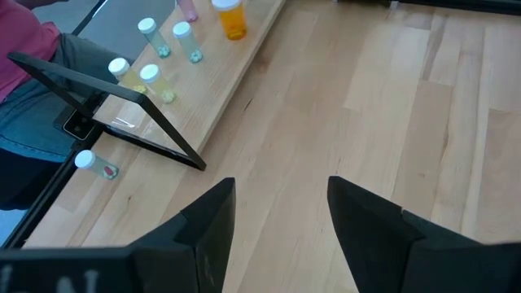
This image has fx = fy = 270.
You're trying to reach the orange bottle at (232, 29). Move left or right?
Left.
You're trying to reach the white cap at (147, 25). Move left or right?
Left.
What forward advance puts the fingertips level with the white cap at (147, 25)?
Around 13.4 in.
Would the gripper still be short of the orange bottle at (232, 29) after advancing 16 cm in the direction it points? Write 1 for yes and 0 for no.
1
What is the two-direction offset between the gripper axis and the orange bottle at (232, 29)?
Left: 2.2 in / up: 3.2 in.
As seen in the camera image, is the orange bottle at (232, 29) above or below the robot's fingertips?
Above.
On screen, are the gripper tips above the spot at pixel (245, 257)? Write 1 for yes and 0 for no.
1.
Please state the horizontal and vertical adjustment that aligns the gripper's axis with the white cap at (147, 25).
Left: 7.1 in / up: 3.4 in.
